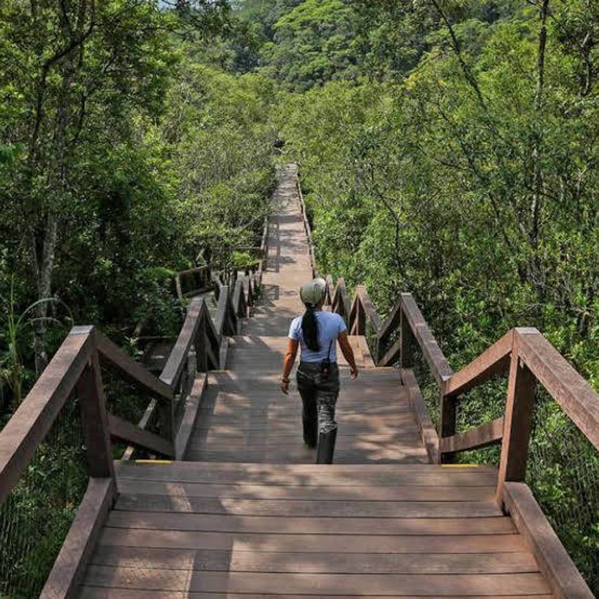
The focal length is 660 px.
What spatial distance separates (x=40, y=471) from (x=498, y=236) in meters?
5.49

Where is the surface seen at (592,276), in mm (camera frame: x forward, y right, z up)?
(5816, 2592, 201)

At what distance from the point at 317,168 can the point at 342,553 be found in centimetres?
2041

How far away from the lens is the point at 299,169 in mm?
32562

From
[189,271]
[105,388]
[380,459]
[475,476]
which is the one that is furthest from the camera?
[189,271]

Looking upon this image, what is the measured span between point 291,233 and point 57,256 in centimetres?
1971

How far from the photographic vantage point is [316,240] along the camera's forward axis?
52.4 feet

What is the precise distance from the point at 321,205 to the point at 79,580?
19.2 metres

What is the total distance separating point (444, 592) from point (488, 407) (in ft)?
10.6

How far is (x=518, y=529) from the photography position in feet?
10.0

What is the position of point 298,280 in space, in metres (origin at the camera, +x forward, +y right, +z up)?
(22.56, -0.03, 0.65)

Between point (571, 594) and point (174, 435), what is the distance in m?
2.82

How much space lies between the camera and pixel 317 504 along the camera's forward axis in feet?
10.8

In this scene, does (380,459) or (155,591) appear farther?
(380,459)

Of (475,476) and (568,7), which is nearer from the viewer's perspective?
(475,476)

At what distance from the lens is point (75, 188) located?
380 inches

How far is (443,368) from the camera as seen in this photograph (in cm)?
423

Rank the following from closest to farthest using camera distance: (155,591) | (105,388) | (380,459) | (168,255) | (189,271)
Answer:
(155,591), (380,459), (105,388), (168,255), (189,271)

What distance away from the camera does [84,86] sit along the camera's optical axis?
9.37 m

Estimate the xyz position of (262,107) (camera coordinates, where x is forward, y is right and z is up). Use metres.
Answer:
(41.12, -2.32, 11.98)

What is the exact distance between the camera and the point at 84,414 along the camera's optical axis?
10.2ft

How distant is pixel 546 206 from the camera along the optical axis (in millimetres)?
7203

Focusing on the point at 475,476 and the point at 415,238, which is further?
the point at 415,238
